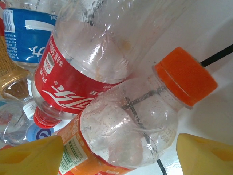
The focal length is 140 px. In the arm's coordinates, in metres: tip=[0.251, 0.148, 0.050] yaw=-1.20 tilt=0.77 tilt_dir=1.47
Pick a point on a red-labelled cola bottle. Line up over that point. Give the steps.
Red-labelled cola bottle: at (84, 69)
Spot straight below the gripper: (119, 142)
Error right in the image: about -0.016 m
Error up in the image: about 0.046 m
Image right, in the arm's axes = (cos(yaw), sin(yaw)) = (cos(-1.20), sin(-1.20)) = (0.362, -0.932)
Image up, in the arm's axes = (-sin(yaw), cos(yaw)) = (0.932, 0.362)
Move = error right * image right + error up * image up = -0.016 * (0.362, -0.932) + 0.046 * (0.932, 0.362) = (0.037, 0.032) m
Target = tip + move = (0.251, 0.148) + (0.037, 0.032) = (0.288, 0.180) m
Length of the move = sqrt(0.037^2 + 0.032^2) = 0.049 m
Lined up already (within 0.02 m)? 0.049 >= 0.02, so no
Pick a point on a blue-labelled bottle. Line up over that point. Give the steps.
Blue-labelled bottle: at (25, 36)
Spot straight below the gripper: (119, 142)
Error right in the image: about -0.094 m
Error up in the image: about 0.077 m
Image right, in the arm's axes = (cos(yaw), sin(yaw)) = (cos(-1.20), sin(-1.20)) = (0.362, -0.932)
Image up, in the arm's axes = (-sin(yaw), cos(yaw)) = (0.932, 0.362)
Move = error right * image right + error up * image up = -0.094 * (0.362, -0.932) + 0.077 * (0.932, 0.362) = (0.038, 0.115) m
Target = tip + move = (0.251, 0.148) + (0.038, 0.115) = (0.289, 0.263) m
Length of the move = sqrt(0.038^2 + 0.115^2) = 0.121 m
Lined up already (within 0.02 m)? 0.121 >= 0.02, so no
